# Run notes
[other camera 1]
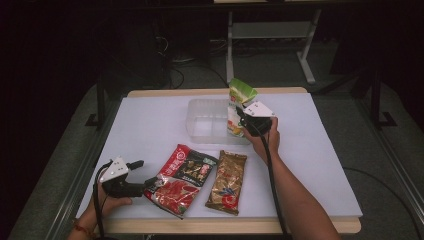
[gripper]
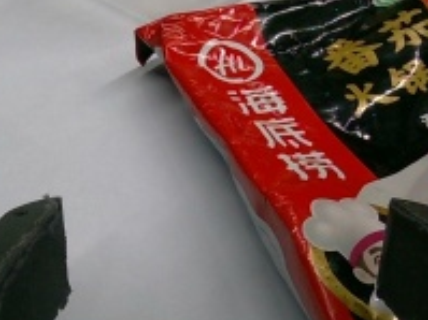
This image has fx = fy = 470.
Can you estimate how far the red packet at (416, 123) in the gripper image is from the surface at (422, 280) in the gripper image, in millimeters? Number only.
101
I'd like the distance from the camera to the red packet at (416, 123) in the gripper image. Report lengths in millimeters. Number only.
170
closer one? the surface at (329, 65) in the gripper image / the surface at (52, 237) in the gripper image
surface at (52, 237) in the gripper image
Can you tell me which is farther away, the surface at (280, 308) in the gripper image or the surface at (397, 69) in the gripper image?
surface at (397, 69) in the gripper image
